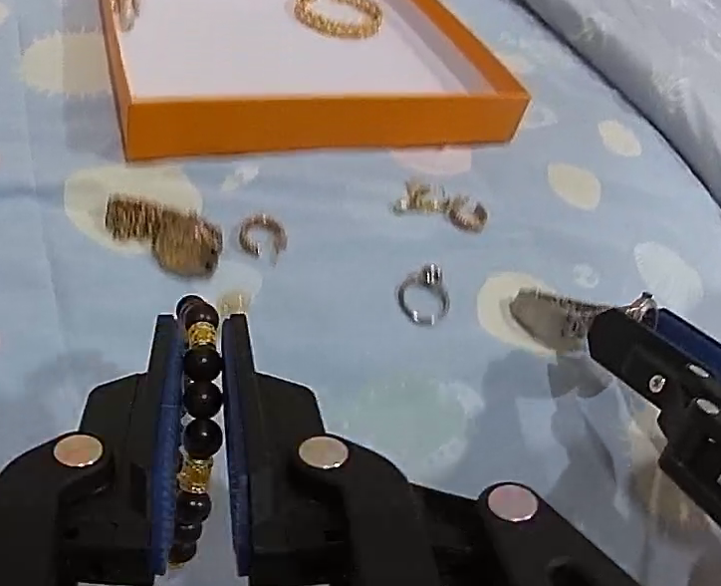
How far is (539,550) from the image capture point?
2.47 inches

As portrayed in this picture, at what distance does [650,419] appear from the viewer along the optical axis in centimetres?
23.6

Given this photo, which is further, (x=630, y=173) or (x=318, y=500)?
(x=630, y=173)

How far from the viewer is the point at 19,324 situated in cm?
18.1

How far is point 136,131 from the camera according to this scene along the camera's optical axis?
8.87 inches

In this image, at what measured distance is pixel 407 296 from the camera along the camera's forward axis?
23.9 centimetres

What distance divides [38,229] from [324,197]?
0.12 meters

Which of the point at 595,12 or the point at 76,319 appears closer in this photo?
the point at 76,319

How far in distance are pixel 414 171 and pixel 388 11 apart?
0.17 meters

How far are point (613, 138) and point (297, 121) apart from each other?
0.748ft

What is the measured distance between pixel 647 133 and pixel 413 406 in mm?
297

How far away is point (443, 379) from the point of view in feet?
0.72

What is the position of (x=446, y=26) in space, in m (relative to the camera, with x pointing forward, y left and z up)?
(0.356, -0.060, 0.161)

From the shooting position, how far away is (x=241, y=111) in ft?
0.79

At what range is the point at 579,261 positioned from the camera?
0.28 m

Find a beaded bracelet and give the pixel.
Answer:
(200, 404)

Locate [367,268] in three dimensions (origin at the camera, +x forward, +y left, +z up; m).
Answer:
(0.242, -0.003, 0.009)

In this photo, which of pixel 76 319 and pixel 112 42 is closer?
pixel 76 319
